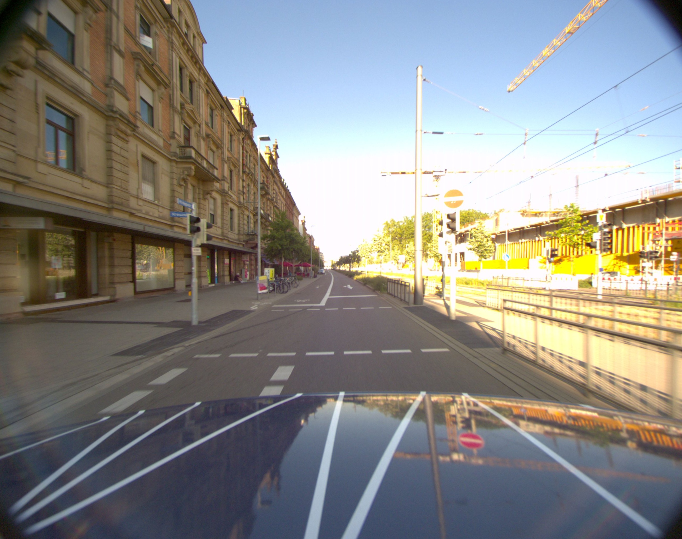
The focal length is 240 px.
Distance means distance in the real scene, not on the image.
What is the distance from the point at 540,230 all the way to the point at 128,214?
4442 centimetres

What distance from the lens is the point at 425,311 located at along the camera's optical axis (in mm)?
8030

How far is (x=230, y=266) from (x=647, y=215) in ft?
130

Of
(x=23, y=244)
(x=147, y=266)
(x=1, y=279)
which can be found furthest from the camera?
(x=147, y=266)

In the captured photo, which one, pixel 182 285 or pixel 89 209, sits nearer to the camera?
pixel 89 209

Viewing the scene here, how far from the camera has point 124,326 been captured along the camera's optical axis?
6992 mm

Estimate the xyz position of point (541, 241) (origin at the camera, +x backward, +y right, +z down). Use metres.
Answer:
(-33.99, 28.19, -4.37)

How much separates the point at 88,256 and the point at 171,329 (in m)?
6.34

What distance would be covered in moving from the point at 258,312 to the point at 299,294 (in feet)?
22.7

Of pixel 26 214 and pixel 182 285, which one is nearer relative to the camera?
pixel 26 214

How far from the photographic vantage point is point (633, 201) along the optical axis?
881 inches

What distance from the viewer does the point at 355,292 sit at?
1506 centimetres

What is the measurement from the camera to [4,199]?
5755 millimetres

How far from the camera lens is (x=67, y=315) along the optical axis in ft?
27.3

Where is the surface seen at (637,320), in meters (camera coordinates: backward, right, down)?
(-7.16, 8.82, 1.44)

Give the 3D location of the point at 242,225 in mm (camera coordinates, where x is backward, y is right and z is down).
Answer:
(-26021, -10847, -5006)

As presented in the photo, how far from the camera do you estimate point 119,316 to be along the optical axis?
8293 millimetres

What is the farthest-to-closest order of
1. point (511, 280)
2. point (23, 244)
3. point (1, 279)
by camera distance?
point (511, 280) → point (23, 244) → point (1, 279)

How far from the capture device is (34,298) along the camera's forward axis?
8039mm

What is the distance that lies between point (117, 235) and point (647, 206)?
130ft

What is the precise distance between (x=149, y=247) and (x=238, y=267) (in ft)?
42.8

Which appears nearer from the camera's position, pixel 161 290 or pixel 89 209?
pixel 89 209

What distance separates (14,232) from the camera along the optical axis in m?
6.75
